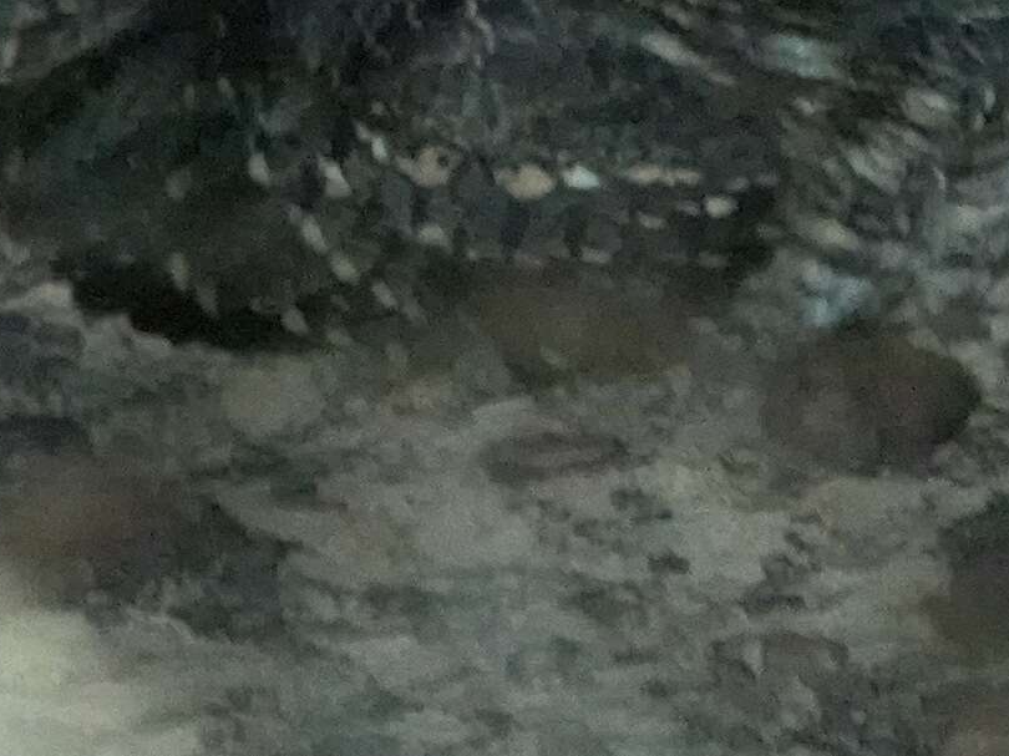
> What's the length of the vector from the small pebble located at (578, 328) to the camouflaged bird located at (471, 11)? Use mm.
approximately 45 mm
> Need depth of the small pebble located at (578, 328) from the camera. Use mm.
approximately 541 mm
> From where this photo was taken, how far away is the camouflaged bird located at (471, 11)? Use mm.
approximately 520 mm
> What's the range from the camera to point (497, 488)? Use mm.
approximately 553 mm
